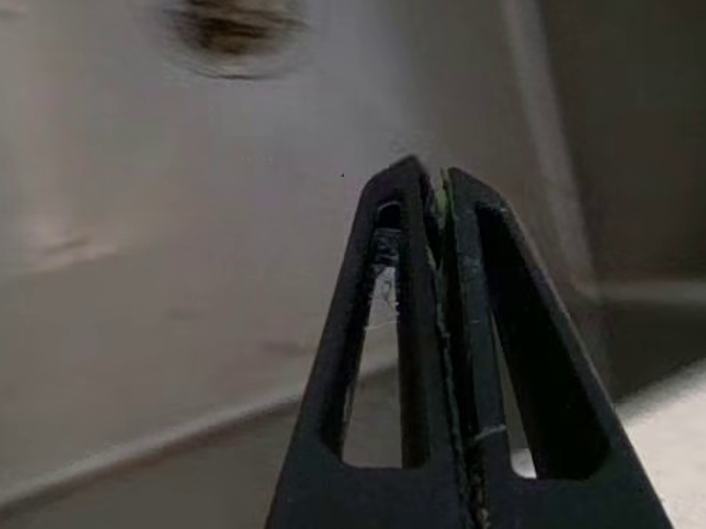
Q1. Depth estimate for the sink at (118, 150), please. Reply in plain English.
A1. From where the picture was taken, the sink at (118, 150) is about 514 mm away.

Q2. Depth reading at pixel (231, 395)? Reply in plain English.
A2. The depth of pixel (231, 395) is 529 mm.

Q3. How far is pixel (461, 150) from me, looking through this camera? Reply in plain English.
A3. The depth at pixel (461, 150) is 627 mm.

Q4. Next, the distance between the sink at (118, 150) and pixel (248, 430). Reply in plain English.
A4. The sink at (118, 150) and pixel (248, 430) are 176 mm apart.

